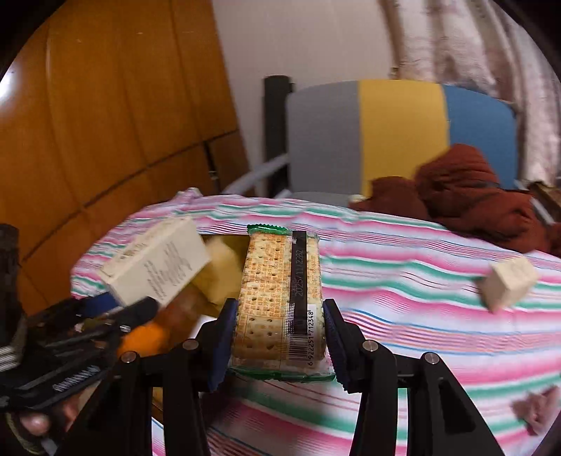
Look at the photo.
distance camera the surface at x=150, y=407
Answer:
2.0 inches
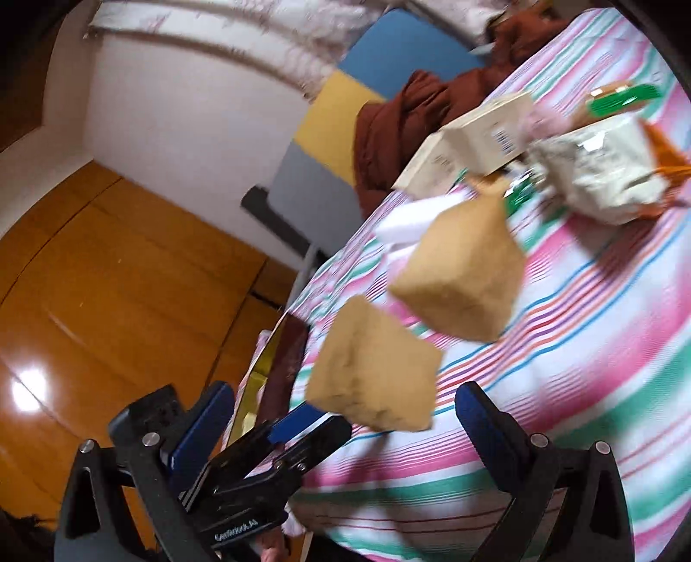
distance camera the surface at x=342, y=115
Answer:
32.6 inches
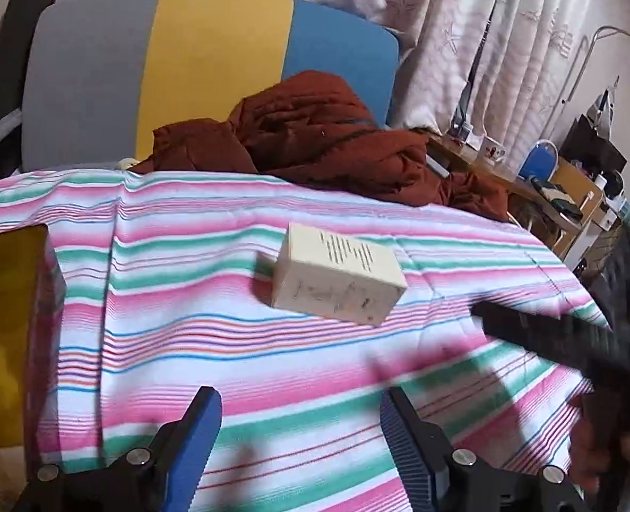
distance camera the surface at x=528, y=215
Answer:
63.4 inches
